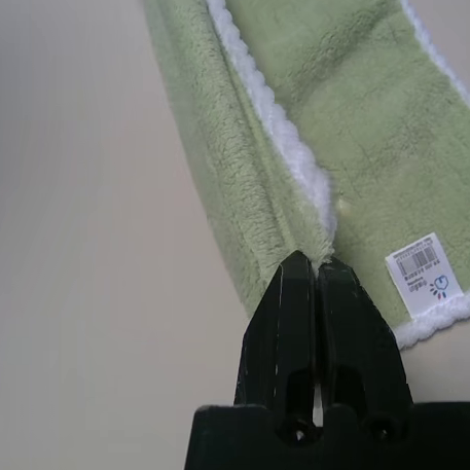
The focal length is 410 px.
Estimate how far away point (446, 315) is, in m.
0.17
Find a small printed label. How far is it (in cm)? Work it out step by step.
Location: (425, 274)
Endpoints: (409, 245), (436, 305)
Apparent size = sqrt((436 - 409)^2 + (305 - 245)^2) = 66 px
Real size ≈ 2.7 cm
Depth = focal length * real size / apparent size = 410 * 2.7 / 66 = 16.8 cm
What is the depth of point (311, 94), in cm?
20.8
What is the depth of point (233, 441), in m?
0.06
